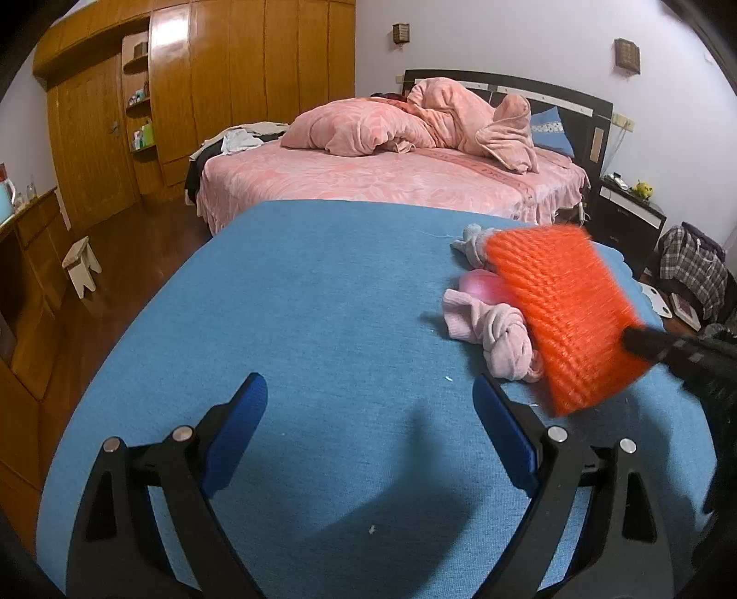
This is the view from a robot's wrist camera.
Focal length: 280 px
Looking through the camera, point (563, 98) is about 1.26 m away.
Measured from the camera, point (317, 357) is 0.18 m away.
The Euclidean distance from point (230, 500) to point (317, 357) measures 0.11 m.
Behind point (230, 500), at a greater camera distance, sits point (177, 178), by 1.97 m.
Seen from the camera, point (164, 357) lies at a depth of 0.17 m.
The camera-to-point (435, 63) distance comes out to 1.89 m.
